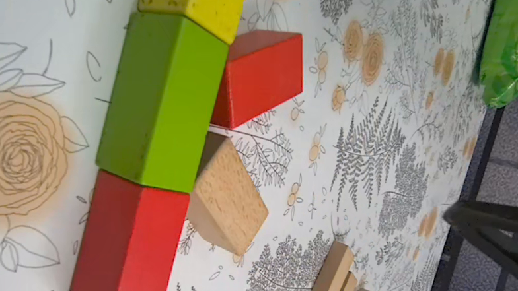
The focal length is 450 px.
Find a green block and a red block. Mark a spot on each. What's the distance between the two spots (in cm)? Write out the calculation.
Green block: at (174, 56), depth ≈ 16.5 cm
Red block: at (134, 227), depth ≈ 17.2 cm
Offset across the image ≈ 6.2 cm
Depth offset = 17.2 − 16.5 = 0.7 cm
Distance = √(offset across the image² + depth offset²) = √(6.2² + 0.7²) = 6.2 cm
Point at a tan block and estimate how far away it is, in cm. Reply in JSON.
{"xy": [226, 216], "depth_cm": 21.5}
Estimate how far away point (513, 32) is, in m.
0.573
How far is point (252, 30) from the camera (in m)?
0.240
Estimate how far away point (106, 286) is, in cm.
17.7
